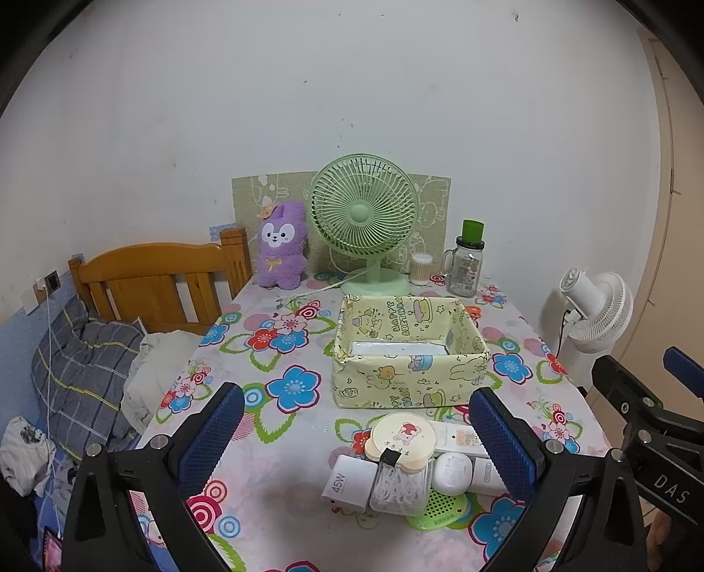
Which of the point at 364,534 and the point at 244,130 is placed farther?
the point at 244,130

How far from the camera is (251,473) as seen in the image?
261 mm

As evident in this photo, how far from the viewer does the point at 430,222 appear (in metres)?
0.701

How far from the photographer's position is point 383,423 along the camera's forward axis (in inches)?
11.28

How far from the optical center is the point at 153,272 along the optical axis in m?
0.727

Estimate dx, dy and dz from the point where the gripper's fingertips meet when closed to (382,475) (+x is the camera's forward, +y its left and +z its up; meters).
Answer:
(0.113, -0.029, -0.140)

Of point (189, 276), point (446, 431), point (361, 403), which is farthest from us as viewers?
point (189, 276)

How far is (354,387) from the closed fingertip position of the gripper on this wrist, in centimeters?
21.1

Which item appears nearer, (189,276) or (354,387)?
(354,387)

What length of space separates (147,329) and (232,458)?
88.7cm

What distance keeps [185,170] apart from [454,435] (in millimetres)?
897

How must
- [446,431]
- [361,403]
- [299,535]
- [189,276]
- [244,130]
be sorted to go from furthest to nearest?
[189,276], [244,130], [361,403], [446,431], [299,535]

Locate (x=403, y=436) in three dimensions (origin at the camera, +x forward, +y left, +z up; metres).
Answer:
(0.268, -0.052, -0.139)

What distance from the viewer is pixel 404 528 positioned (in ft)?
0.686

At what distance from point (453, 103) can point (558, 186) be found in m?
0.421

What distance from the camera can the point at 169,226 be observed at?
2.268ft

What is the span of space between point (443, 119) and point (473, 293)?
47.0cm

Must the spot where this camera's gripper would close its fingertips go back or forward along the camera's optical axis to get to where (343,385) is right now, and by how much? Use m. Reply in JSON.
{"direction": "forward", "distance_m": 0.199}

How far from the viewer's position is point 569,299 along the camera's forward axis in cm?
64.9

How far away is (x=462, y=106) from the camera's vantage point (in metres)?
0.528

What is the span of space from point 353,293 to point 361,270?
9.1 centimetres

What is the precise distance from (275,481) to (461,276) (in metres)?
0.584

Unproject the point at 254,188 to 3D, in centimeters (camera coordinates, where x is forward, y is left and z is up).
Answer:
(65.5, 27.4, 32.6)

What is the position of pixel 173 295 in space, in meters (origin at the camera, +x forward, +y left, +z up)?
(0.781, 0.625, 0.041)

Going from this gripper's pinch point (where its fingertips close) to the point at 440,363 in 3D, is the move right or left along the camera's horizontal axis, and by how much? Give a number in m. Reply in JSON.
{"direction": "right", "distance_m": 0.102}

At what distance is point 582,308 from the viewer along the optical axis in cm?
62.6

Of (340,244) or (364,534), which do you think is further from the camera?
(340,244)
